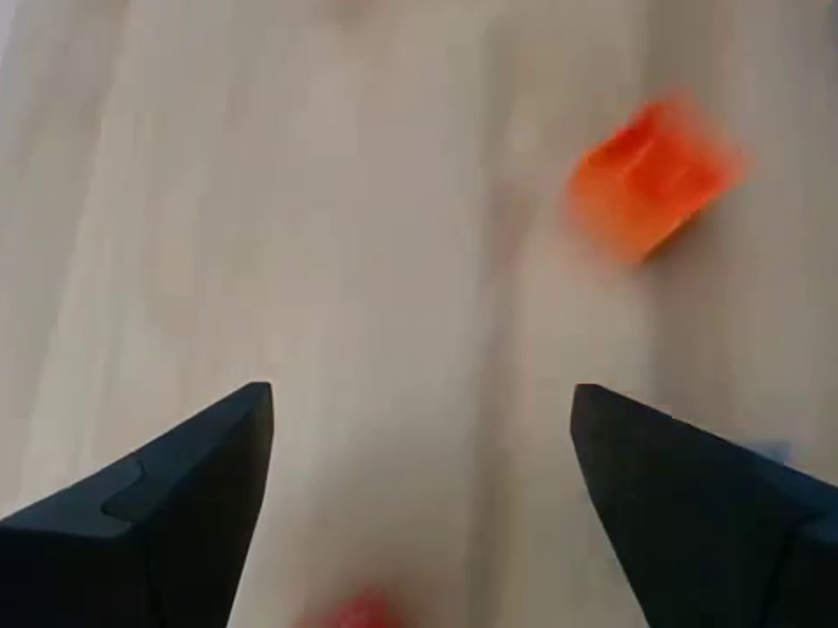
L/R of the small orange block at (653, 175) w.r.t. gripper: Right
the small orange block at (653, 175) vertical misalignment, end effector frame: 4.0 cm up
forward gap from fingertips along the gripper's pointing direction to the small orange block at (653, 175): 6.3 cm
